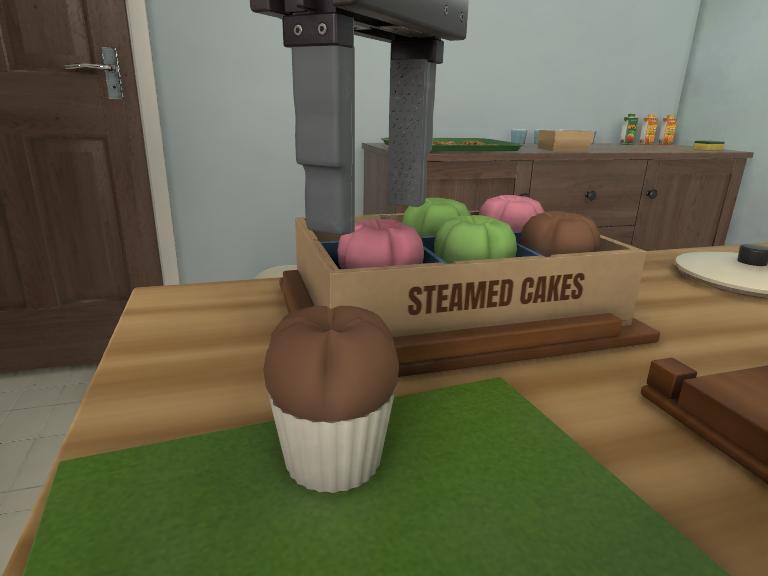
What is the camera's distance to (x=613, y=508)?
7.18 inches

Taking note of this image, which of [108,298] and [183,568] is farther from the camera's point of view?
[108,298]

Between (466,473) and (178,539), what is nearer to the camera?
(178,539)

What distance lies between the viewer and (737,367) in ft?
0.964

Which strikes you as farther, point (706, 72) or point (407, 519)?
point (706, 72)

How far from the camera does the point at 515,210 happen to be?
367 millimetres

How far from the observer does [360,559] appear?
16.0cm

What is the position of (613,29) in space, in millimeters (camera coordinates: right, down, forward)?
(920, -1036, 2019)

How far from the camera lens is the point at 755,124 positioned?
191.3 centimetres

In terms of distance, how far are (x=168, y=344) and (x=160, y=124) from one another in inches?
62.74

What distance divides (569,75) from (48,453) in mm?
2227

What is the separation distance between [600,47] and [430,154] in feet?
3.481

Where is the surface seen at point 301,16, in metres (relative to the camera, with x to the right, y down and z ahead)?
(-0.031, -0.101, 0.187)

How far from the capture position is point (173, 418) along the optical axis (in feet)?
0.767

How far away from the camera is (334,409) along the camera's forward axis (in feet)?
0.552

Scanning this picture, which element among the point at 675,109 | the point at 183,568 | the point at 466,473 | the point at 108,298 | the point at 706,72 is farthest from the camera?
the point at 675,109

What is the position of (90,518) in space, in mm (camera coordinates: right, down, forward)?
(-100, 79, 172)

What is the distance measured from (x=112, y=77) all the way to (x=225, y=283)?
1.530m

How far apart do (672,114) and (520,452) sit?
2510 mm

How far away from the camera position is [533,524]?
175 mm

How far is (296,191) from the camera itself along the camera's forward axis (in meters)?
1.871

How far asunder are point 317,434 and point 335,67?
13.3cm

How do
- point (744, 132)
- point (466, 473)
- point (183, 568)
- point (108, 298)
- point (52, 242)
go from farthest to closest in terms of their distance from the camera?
point (744, 132), point (108, 298), point (52, 242), point (466, 473), point (183, 568)
